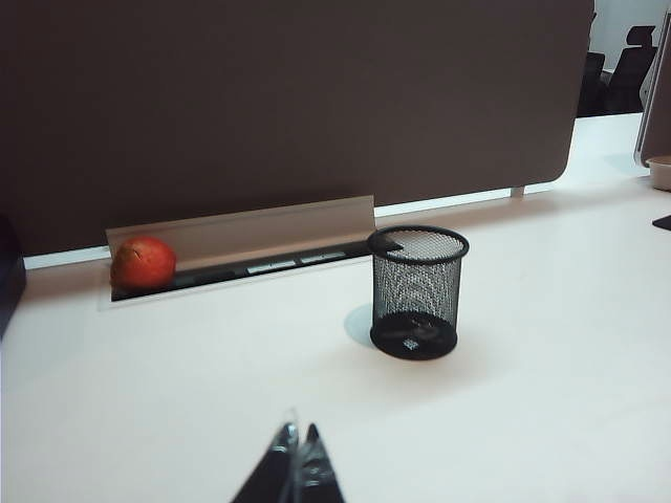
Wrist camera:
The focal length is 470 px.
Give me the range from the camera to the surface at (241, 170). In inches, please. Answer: 26.0 in
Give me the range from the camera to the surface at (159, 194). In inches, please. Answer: 24.8 in
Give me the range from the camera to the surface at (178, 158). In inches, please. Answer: 24.5 in
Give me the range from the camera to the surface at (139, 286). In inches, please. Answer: 21.9 in
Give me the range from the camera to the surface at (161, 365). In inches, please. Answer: 16.8 in
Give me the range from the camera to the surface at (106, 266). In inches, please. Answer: 24.8 in
